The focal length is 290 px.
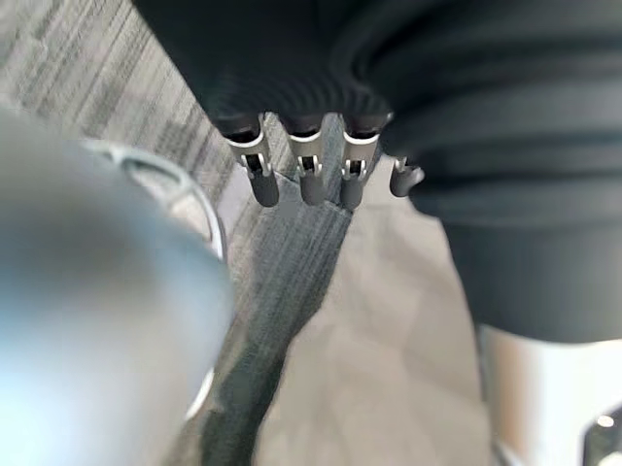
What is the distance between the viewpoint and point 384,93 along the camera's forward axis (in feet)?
0.211

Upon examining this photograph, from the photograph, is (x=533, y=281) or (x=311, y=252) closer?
(x=533, y=281)

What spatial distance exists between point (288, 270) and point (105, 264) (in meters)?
0.449

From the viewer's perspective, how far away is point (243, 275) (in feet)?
1.667

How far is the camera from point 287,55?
0.068m

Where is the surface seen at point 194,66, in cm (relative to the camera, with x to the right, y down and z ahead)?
(-3.2, -4.5, 7.6)

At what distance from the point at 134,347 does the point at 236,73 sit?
0.090 meters

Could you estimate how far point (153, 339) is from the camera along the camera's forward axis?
4.11 inches

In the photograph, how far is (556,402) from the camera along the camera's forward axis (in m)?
0.060

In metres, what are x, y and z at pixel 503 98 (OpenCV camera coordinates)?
(0.029, -0.023, 0.047)

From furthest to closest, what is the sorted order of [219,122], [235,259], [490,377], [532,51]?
[235,259]
[219,122]
[490,377]
[532,51]

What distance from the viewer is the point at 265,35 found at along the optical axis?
63 millimetres

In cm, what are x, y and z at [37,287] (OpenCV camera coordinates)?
(-7.4, 1.2, 7.6)

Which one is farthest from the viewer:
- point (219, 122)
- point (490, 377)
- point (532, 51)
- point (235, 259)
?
point (235, 259)

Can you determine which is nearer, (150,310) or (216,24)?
(216,24)

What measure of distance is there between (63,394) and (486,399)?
10.9cm

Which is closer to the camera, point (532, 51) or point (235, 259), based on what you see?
point (532, 51)

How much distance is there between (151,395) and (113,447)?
0.056 feet

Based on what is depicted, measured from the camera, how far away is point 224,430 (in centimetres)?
52.0

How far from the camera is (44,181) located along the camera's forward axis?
0.090m

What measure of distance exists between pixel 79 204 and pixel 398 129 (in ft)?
0.326

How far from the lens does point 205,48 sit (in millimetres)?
68
